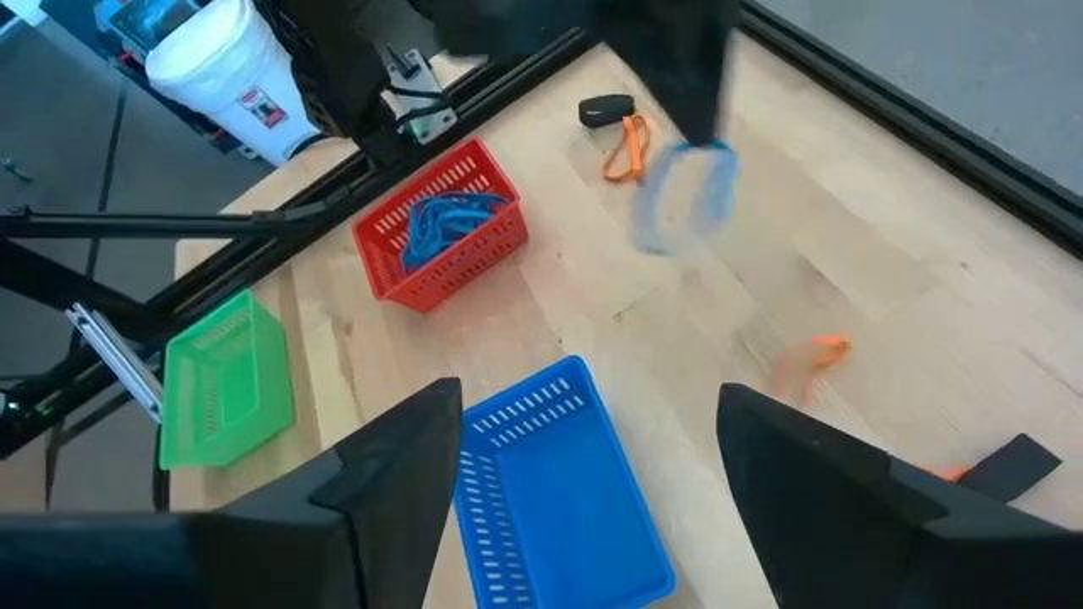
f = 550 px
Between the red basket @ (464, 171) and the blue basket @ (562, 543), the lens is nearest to the blue basket.
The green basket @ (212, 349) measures 125 millimetres across.
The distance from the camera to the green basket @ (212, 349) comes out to 581 millimetres.
